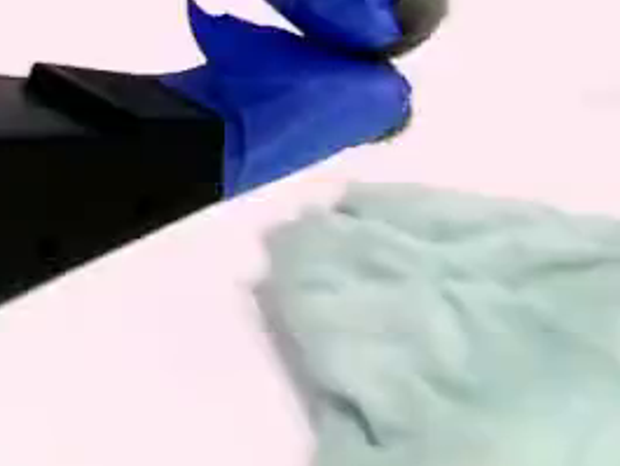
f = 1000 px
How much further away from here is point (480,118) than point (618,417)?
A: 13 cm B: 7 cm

A

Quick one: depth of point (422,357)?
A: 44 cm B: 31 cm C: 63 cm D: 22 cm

D

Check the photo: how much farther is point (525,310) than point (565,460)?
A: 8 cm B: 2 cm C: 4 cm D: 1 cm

C

